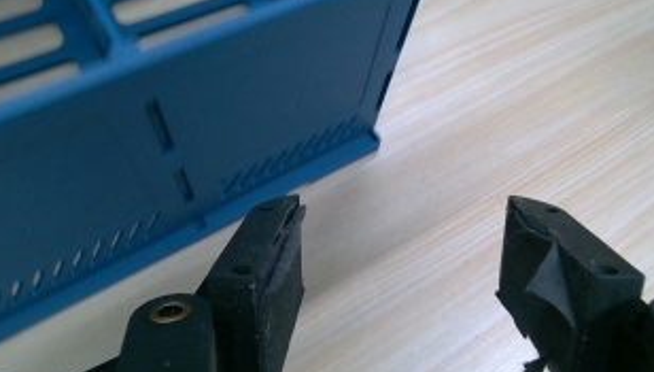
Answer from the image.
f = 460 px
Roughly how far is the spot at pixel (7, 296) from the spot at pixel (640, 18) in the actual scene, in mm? 350 millimetres
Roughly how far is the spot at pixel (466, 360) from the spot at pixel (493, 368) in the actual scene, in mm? 11 millimetres
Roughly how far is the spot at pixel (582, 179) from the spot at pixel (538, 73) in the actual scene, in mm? 64 millimetres
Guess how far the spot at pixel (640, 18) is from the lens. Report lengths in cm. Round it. 27 centimetres
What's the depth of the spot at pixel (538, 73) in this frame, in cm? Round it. 24 centimetres
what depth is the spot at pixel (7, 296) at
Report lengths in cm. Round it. 15 centimetres
